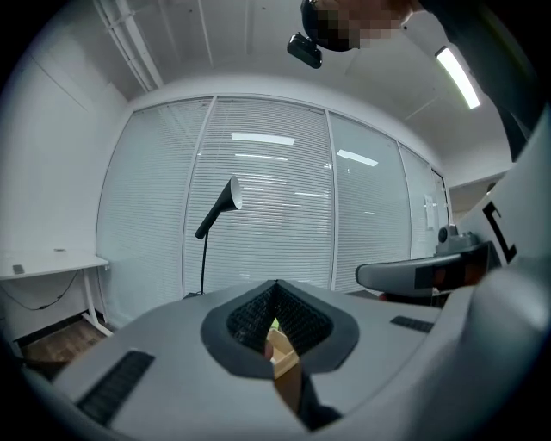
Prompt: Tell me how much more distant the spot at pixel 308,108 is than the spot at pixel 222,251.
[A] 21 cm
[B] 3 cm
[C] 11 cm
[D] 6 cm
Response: [A] 21 cm

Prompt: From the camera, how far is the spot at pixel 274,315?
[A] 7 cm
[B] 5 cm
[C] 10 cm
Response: [C] 10 cm

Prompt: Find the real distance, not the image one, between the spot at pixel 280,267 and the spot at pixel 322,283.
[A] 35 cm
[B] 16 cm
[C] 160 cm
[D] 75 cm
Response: [A] 35 cm

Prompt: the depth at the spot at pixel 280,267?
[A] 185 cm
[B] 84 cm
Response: [B] 84 cm

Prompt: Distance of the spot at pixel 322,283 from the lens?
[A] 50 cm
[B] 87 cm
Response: [B] 87 cm

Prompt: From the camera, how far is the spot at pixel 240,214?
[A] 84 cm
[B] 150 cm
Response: [A] 84 cm

